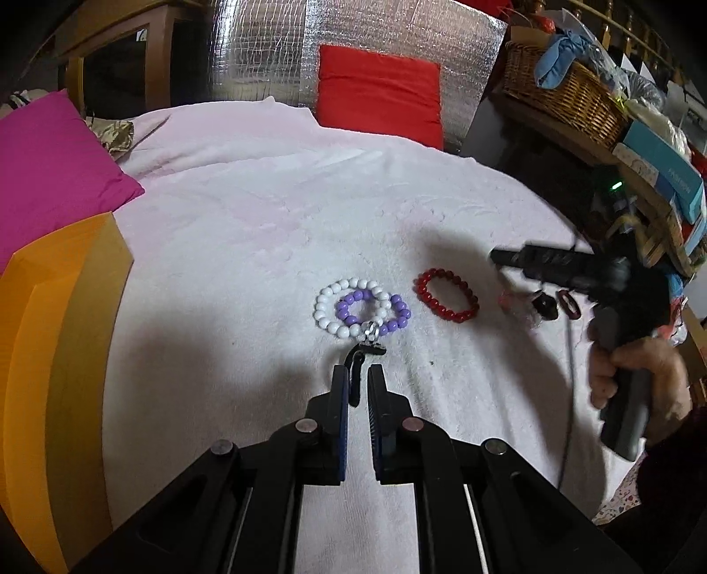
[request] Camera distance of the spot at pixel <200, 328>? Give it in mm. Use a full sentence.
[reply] The range from the camera to the spot at pixel <200, 328> is 188 mm.
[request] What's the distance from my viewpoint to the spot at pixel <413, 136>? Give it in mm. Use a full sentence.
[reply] The depth of the spot at pixel <413, 136> is 674 mm.
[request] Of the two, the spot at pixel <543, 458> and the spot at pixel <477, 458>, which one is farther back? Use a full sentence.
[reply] Between the spot at pixel <543, 458> and the spot at pixel <477, 458>, the more distant from the lens is the spot at pixel <543, 458>.
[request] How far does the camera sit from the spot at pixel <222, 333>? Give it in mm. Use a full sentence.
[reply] Relative to the camera, the spot at pixel <222, 333> sits at a depth of 190 mm.
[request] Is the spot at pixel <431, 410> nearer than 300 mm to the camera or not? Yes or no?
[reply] yes
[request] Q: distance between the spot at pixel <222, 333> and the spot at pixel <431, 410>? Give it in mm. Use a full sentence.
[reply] The distance separating the spot at pixel <222, 333> and the spot at pixel <431, 410> is roughly 166 mm.
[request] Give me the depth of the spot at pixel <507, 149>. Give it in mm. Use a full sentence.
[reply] Relative to the camera, the spot at pixel <507, 149> sits at a depth of 930 mm.
